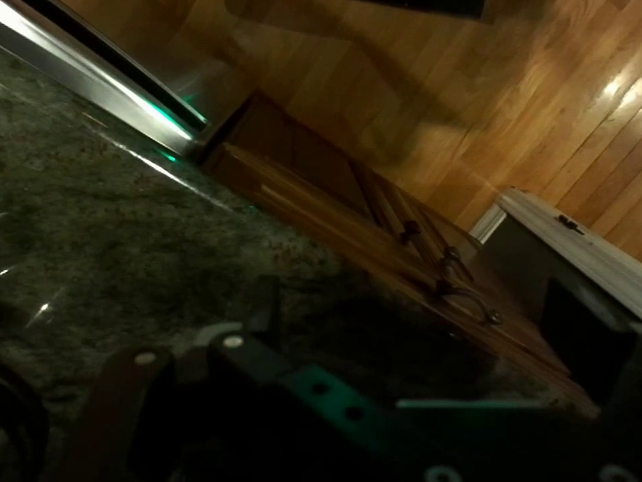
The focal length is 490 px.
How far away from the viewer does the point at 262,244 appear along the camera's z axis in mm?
394

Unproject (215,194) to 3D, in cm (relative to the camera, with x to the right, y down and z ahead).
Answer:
(-8.2, -3.6, 38.1)

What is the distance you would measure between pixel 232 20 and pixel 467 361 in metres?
0.997

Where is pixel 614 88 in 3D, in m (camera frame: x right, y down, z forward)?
(0.748, -0.389, 1.263)

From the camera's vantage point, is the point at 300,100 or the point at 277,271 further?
the point at 300,100

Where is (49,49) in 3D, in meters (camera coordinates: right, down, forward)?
(-0.202, -0.143, 0.364)

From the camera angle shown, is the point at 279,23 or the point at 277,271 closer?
the point at 277,271

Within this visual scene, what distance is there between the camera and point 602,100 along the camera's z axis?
1.272 m

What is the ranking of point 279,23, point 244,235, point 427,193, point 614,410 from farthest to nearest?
1. point 427,193
2. point 279,23
3. point 244,235
4. point 614,410

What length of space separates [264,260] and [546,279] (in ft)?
2.625

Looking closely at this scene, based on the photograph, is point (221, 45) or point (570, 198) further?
point (570, 198)

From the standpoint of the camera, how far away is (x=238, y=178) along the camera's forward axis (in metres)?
0.428

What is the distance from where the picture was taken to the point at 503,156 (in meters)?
1.319

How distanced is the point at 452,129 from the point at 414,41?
0.791 ft

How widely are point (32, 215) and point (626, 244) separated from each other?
5.031ft

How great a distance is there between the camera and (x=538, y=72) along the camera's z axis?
4.063 feet

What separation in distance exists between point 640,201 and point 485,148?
19.05 inches

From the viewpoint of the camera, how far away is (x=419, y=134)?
1.284m

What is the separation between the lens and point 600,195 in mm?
1372

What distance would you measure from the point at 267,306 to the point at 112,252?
298 mm

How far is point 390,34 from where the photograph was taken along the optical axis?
1184 millimetres

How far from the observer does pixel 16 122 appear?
0.351m

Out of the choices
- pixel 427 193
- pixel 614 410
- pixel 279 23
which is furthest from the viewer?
pixel 427 193
